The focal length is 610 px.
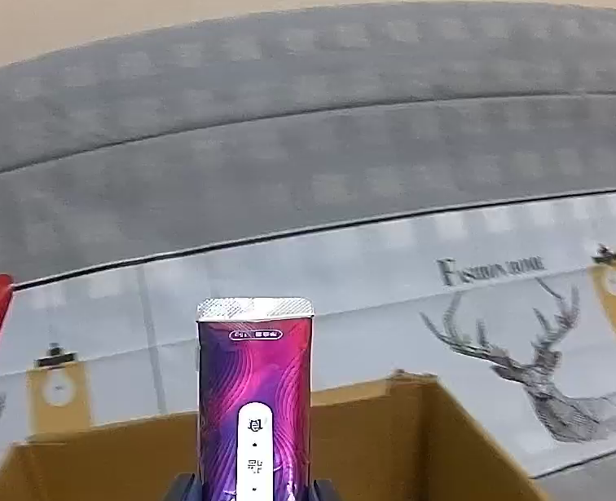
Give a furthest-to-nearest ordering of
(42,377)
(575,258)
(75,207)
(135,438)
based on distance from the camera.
(575,258) → (75,207) → (42,377) → (135,438)

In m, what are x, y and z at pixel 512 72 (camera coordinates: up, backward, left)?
(0.221, -0.691, -0.248)

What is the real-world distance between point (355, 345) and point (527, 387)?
7.09 inches

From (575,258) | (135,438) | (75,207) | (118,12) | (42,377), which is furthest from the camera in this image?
(118,12)

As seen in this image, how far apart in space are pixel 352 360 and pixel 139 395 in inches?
8.08

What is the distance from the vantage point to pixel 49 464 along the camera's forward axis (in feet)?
1.17

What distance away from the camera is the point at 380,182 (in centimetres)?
64.8

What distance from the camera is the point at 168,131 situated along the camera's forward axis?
2.033 feet

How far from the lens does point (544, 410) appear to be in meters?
0.55

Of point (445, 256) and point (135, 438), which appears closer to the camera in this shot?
point (135, 438)

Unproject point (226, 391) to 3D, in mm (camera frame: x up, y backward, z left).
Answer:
(-28, -120, 16)

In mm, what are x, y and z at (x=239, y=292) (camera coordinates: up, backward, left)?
(-41, -595, 67)

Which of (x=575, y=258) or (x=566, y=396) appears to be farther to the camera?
(x=575, y=258)

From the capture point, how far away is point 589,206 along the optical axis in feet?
2.25

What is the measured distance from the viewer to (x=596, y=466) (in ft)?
1.53

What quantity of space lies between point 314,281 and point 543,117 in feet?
1.16

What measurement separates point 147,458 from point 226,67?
0.43m

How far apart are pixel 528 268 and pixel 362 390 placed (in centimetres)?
33.9

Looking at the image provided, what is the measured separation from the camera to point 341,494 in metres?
0.40

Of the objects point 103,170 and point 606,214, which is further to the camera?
point 606,214

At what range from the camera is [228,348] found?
0.12 meters

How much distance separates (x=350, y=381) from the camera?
568 mm

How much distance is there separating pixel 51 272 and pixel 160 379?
0.532 ft
